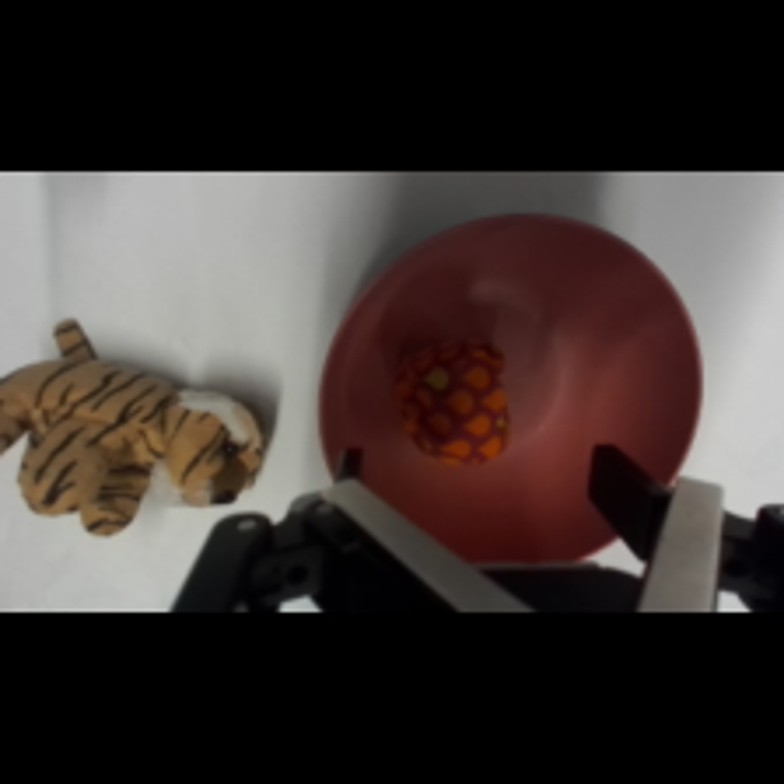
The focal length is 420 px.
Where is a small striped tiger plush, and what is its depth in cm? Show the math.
Location: (99, 432)
Endpoints: (84, 520), (153, 378)
Apparent size = sqrt((153 - 84)^2 + (520 - 378)^2) = 158 px
Real size ≈ 7.8 cm
Depth = focal length * real size / apparent size = 420 * 7.8 / 158 = 20.7 cm
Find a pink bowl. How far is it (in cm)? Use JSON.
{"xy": [600, 348], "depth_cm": 22.2}
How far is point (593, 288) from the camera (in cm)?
20.2
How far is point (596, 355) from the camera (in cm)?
22.5
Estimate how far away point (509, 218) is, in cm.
16.6
